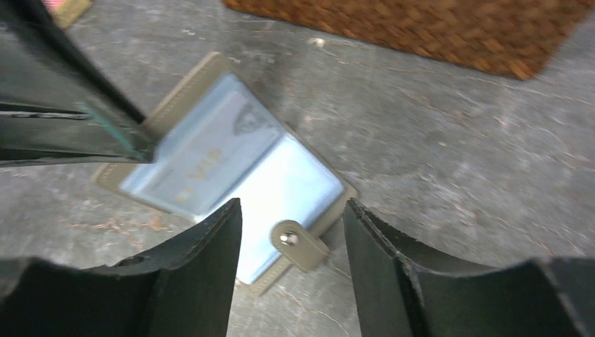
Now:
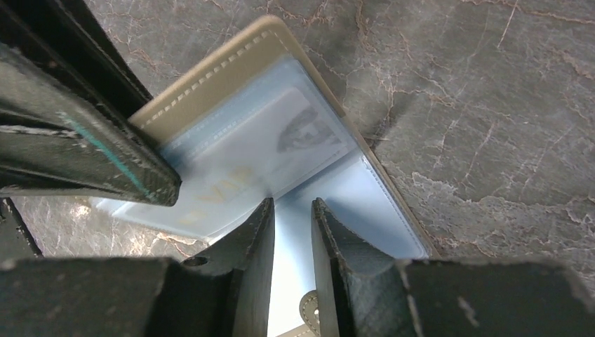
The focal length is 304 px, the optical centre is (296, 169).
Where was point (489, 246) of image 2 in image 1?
[383, 206]
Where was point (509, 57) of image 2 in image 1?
[373, 92]
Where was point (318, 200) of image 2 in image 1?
moved
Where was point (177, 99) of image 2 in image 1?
moved
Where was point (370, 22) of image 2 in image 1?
[289, 79]
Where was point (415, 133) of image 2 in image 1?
[327, 143]
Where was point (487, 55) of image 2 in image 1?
[360, 92]
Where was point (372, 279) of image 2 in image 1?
on the gripper
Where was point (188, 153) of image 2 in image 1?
moved
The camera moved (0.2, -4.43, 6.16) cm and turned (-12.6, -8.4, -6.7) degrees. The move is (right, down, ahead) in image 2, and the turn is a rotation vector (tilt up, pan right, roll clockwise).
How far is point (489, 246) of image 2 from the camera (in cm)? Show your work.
Match in image 1: (383, 206)
Lens distortion: small
With the camera's turn undone = (383, 206) rotated by (12.6, 8.4, 6.7) degrees = (432, 152)
Parallax in y = 152 - 246 = -94 px
Pixels from centre = 152 - 169 = -17 px
Depth = (focal length * move down - pixels from centre * move ahead) / parallax = (304 * (-4.43) - (-17) * 6.16) / (-94) = (-1346.72 - (-104.72)) / (-94) = -1242 / (-94) = 13.2 cm
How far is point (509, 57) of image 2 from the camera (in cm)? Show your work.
Match in image 1: (373, 92)
Lens distortion: small
With the camera's turn undone = (373, 92) rotated by (12.6, 8.4, 6.7) degrees = (446, 23)
Parallax in x = 446 - 509 = -63 px
Pixels from centre = 446 - 296 = 150 px
Depth = (focal length * move right - pixels from centre * move ahead) / parallax = (304 * 0.2 - 150 * 6.16) / (-63) = (60.8 - 924) / (-63) = -863.2 / (-63) = 13.7 cm
